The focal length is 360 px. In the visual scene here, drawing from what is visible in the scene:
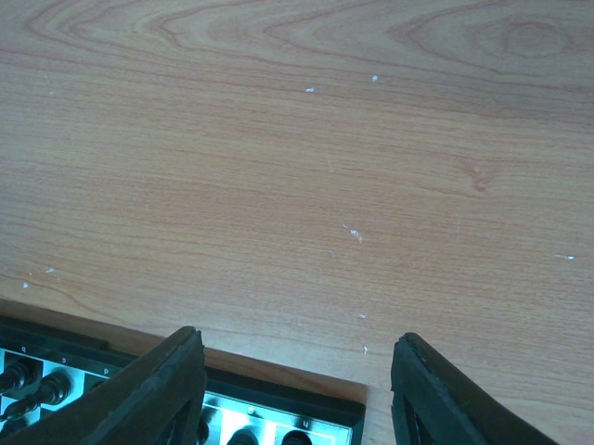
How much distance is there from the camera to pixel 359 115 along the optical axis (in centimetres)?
19.7

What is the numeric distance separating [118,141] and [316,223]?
0.137 metres

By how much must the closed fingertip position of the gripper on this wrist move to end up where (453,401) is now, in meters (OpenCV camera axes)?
(0.025, -0.004, -0.036)

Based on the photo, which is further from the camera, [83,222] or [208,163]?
[83,222]

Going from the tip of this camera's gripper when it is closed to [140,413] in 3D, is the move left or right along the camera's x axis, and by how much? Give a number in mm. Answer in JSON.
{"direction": "left", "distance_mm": 27}

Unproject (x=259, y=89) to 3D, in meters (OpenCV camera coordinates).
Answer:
(-0.022, -0.076, 0.208)

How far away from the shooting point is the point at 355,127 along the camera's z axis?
19.8 centimetres

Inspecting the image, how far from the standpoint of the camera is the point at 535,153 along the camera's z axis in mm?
180

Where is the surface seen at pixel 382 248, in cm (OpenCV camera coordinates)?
(4.7, 1.5, 19.9)

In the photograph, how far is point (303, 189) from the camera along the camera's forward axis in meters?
0.206

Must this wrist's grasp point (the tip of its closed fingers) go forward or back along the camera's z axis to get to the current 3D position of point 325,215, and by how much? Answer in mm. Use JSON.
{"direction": "forward", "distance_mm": 109}

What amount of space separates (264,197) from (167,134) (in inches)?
2.89

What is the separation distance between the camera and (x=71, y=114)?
236mm

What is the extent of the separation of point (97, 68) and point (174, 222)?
0.112 metres

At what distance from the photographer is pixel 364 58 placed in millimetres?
195

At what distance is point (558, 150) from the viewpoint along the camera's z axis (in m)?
0.178

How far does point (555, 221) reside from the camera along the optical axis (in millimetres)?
180

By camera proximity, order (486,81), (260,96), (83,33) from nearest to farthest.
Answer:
(486,81) < (260,96) < (83,33)

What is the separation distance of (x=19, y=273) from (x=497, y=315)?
0.307m

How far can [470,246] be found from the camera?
0.189 meters

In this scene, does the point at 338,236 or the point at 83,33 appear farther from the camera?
the point at 83,33

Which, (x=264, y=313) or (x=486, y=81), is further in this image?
(x=264, y=313)

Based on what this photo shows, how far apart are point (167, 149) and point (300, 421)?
6.91 inches

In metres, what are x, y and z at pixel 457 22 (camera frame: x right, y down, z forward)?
(0.082, -0.102, 0.184)

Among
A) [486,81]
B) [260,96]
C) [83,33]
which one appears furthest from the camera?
[83,33]

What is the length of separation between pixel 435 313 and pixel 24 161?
282 mm

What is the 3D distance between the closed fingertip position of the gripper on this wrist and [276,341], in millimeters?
126
